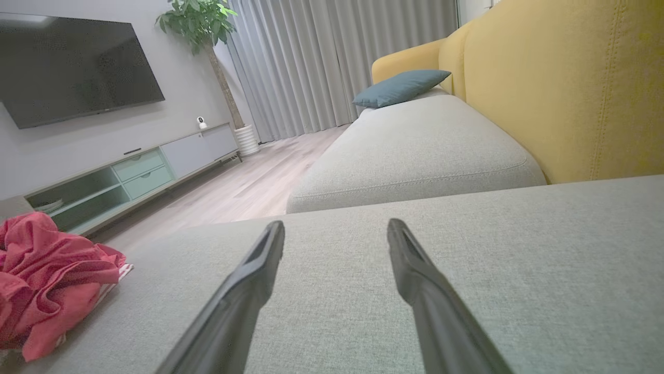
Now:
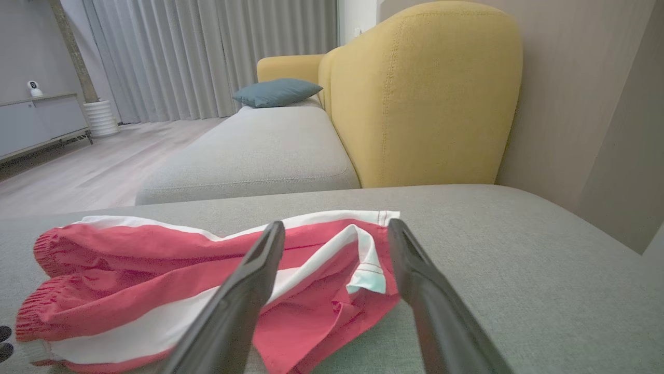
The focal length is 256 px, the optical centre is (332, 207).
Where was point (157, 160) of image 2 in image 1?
[290, 170]
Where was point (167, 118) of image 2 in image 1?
[294, 133]
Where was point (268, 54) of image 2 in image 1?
[382, 56]
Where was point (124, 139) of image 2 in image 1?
[264, 155]
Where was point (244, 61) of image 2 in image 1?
[358, 69]
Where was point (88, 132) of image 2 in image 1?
[238, 152]
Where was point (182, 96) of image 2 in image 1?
[305, 112]
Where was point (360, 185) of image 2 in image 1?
[547, 178]
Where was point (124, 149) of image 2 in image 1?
[265, 164]
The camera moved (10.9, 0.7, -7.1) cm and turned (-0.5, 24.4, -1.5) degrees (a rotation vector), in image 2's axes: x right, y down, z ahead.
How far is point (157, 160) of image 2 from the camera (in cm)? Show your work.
In image 1: (290, 170)
Lens distortion: small
Without the rotation = (290, 170) rotated by (0.5, -24.4, 1.5) degrees = (162, 158)
Shift in x = 162 - 157 = 5 px, too small to triangulate
Depth ≈ 189.7 cm
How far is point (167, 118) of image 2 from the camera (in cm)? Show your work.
In image 1: (294, 133)
Lens distortion: small
Without the rotation = (294, 133) rotated by (0.5, -24.4, 1.5) degrees = (169, 115)
Shift in y = 115 - 118 = -3 px, too small to triangulate
Depth ≈ 348.5 cm
